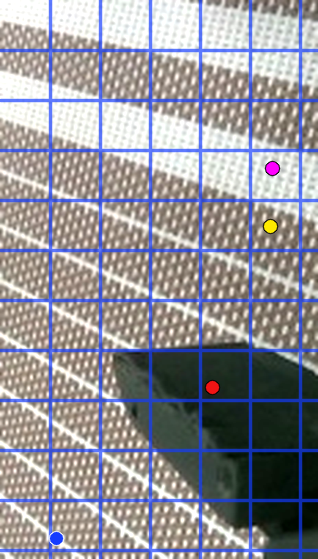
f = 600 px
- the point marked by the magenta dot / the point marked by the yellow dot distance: 0.01 meters
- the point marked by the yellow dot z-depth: 0.11 meters
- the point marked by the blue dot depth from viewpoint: 0.15 meters
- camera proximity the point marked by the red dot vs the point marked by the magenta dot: The point marked by the red dot
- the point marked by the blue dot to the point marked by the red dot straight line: 0.09 meters
